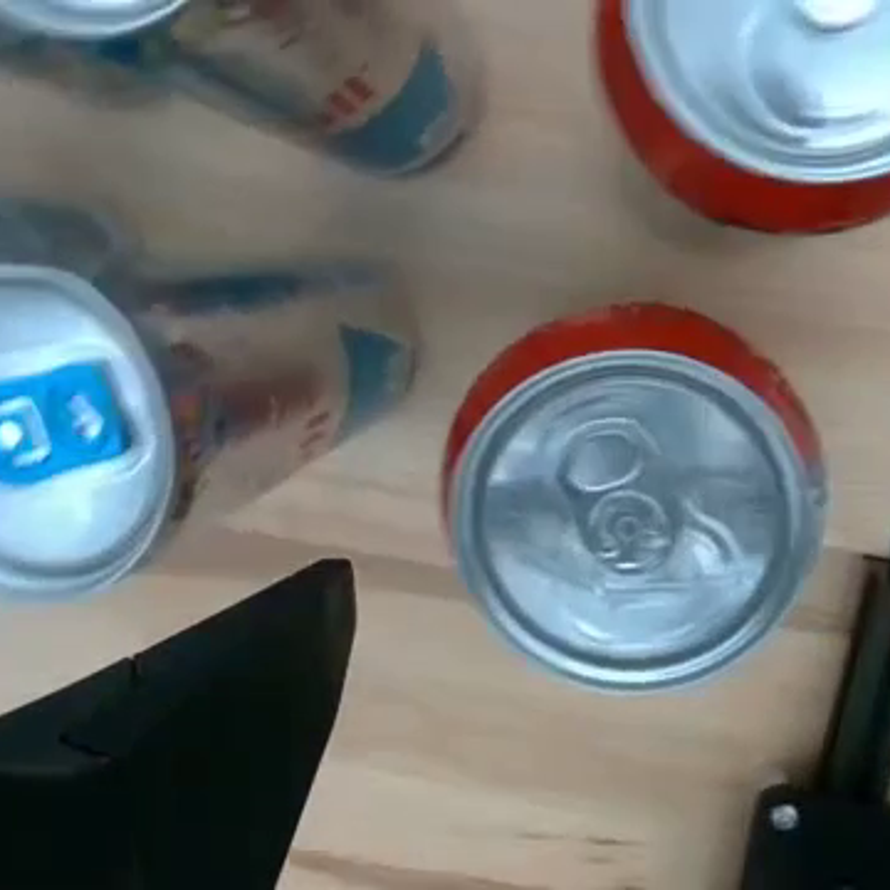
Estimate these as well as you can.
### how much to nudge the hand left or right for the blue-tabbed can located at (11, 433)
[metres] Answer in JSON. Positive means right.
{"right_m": -0.092}

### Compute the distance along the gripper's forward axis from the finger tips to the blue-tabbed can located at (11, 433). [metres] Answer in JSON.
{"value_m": 0.015}

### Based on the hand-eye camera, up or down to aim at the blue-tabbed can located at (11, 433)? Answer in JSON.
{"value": "up"}

